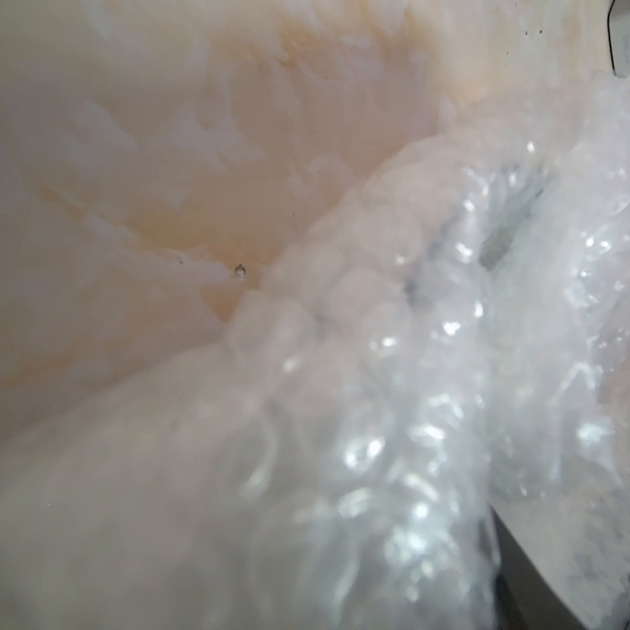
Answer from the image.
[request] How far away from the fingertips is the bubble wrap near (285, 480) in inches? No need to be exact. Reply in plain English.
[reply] The fingertips are 2 inches from the bubble wrap near (285, 480).
